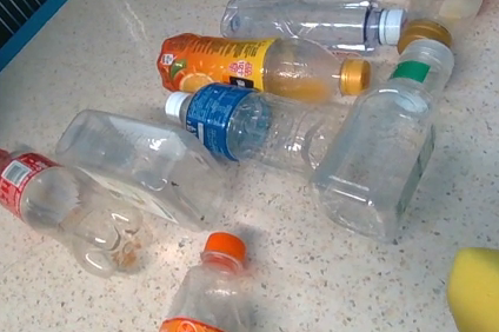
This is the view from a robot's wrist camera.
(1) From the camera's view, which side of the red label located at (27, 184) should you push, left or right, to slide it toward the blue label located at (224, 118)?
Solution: Left.
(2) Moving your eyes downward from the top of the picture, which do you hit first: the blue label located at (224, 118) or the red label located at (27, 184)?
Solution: The blue label.
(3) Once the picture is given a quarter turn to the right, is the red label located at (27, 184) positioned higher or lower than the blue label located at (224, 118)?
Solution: Higher.
